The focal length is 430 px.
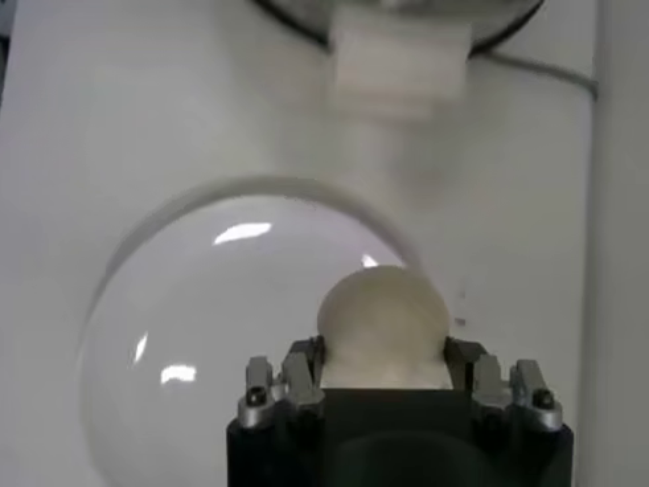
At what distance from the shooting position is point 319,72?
429 mm

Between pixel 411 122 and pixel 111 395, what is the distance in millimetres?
372

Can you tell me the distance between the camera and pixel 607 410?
0.433 meters

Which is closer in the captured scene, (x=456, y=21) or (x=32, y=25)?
(x=456, y=21)

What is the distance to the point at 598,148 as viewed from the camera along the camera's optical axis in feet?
1.529

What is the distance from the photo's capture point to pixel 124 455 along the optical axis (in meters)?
0.382

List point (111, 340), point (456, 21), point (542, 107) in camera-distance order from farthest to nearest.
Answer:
point (542, 107), point (111, 340), point (456, 21)

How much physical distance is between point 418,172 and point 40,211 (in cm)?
34.5

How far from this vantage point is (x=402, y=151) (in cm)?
43.5

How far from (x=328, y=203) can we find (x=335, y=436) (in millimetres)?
282

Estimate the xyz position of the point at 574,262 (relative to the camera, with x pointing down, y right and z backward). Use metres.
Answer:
(0.021, 0.276, -0.453)

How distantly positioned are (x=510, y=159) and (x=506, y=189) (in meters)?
0.034

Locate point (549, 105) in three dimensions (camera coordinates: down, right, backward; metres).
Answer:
(-0.154, 0.250, -0.459)

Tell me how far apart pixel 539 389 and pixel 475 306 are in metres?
0.298

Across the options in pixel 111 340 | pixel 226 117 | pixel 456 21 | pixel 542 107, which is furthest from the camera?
pixel 542 107

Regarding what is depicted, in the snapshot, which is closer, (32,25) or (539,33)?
(32,25)

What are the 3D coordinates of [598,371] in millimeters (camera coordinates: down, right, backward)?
(140, 300, -446)

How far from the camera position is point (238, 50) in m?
0.421

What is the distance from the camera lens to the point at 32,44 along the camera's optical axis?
40.0cm

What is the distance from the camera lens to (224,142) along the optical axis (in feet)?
1.362

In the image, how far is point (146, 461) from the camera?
385 mm

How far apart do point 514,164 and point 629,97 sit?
0.501 ft
